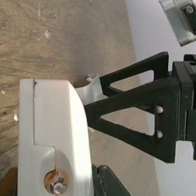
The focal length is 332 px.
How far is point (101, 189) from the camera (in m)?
0.08
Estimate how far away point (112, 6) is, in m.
0.55
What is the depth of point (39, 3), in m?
0.25
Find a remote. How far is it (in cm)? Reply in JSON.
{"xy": [52, 140], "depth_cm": 8.3}
